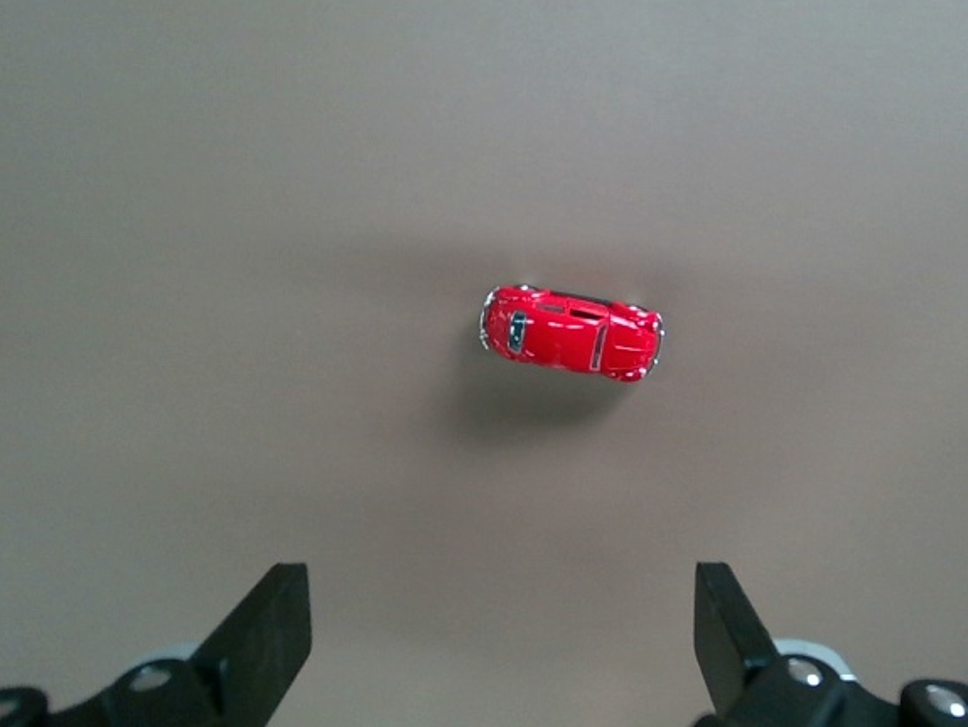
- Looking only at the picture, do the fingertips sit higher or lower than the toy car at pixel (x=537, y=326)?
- The fingertips are lower in the picture.
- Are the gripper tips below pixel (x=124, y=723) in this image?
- No.
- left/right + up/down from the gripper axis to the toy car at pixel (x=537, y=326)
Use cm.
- You'd move 0.5 cm right and 4.5 cm up.
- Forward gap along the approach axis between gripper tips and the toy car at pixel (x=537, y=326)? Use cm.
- Estimated 21.7 cm.
